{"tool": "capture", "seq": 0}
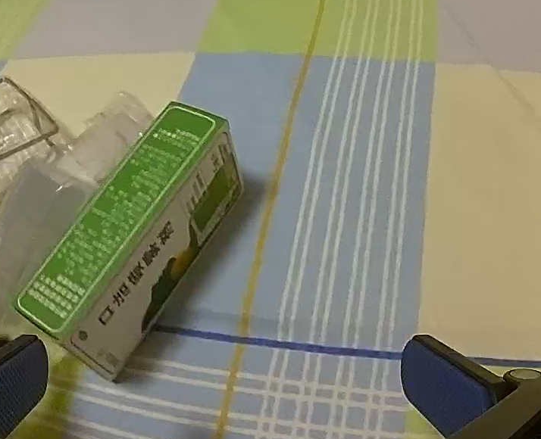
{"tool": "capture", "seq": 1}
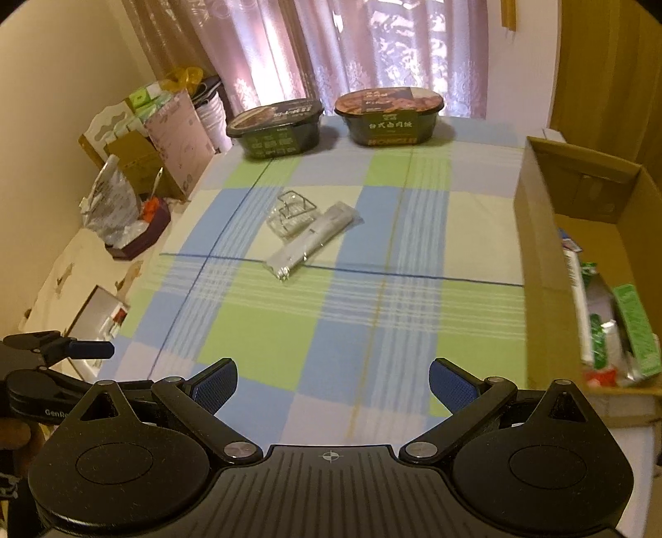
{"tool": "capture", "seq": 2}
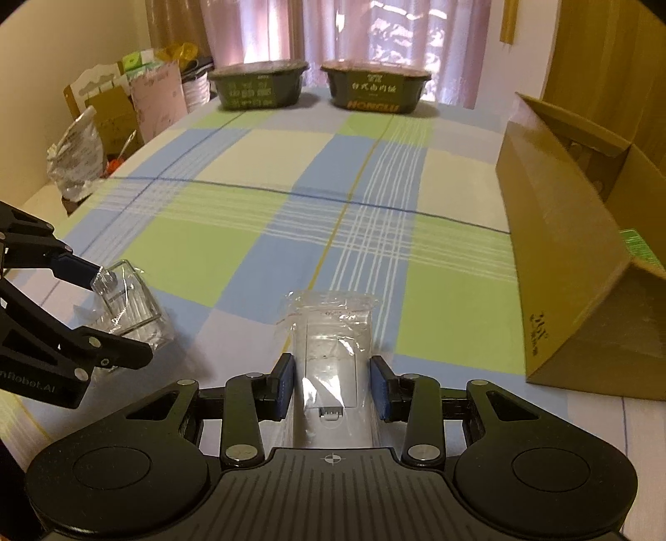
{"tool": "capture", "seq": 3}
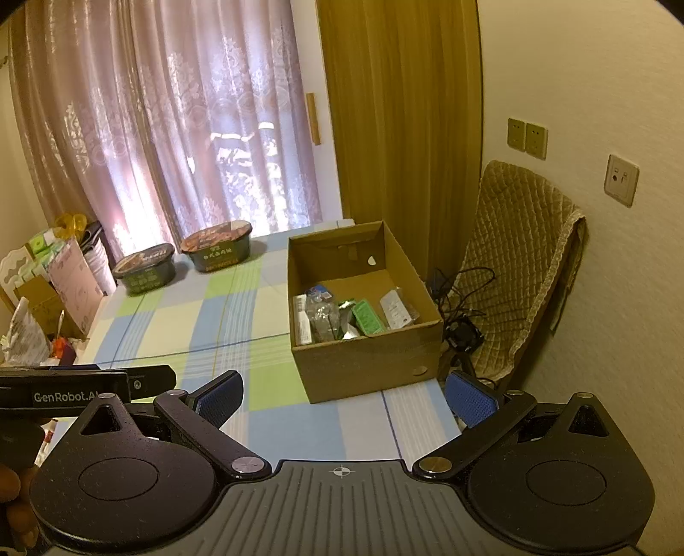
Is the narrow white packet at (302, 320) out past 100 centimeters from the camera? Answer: No.
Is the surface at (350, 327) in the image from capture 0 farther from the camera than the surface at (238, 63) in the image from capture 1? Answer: No.
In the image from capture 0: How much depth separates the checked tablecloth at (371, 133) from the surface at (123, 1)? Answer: Approx. 9 centimeters.
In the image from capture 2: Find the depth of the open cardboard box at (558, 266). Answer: Approx. 17 centimeters.
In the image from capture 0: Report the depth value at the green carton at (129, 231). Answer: Approx. 21 centimeters.
